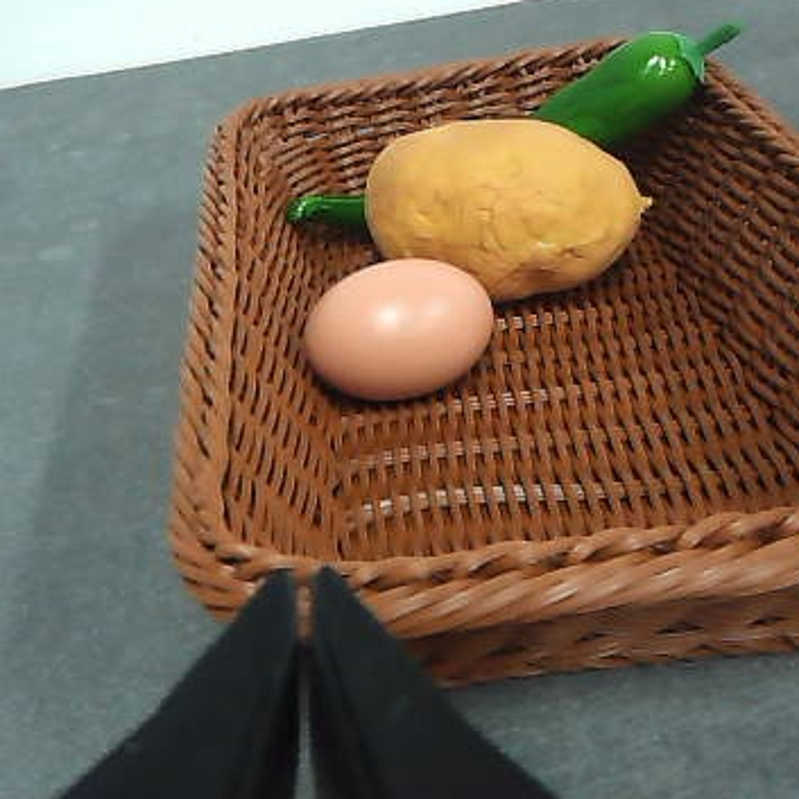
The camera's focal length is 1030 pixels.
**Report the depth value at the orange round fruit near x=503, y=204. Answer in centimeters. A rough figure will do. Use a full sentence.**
The orange round fruit near x=503, y=204 lies at roughly 33 cm from the camera.

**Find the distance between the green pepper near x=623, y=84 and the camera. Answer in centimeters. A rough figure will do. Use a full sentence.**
The z-distance from the camera to the green pepper near x=623, y=84 is 38 cm.

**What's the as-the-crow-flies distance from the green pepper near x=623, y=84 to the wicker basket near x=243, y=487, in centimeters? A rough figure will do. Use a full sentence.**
The distance of the green pepper near x=623, y=84 from the wicker basket near x=243, y=487 is about 23 cm.

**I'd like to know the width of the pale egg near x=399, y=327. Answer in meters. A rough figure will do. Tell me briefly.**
Width-wise, the pale egg near x=399, y=327 comes in at 0.04 m.

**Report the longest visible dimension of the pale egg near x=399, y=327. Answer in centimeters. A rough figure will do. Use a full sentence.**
The physical length of the pale egg near x=399, y=327 comes to roughly 6 cm.

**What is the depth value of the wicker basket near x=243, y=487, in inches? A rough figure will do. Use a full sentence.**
From the lens, the wicker basket near x=243, y=487 is about 10 in away.

